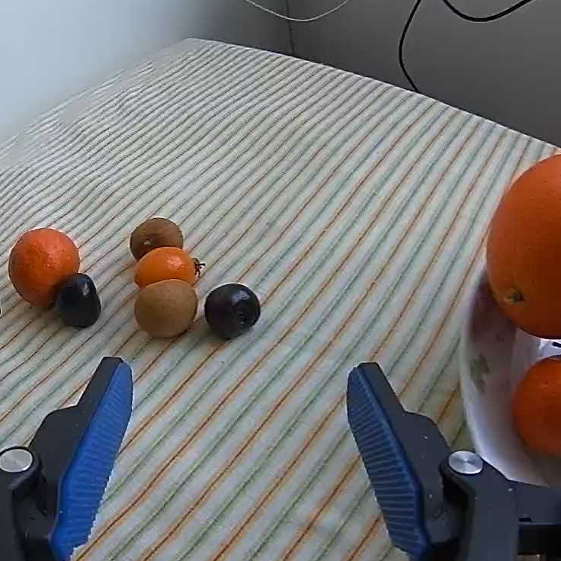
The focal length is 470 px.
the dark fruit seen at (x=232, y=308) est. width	2 centimeters
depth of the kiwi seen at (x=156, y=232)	23 centimeters
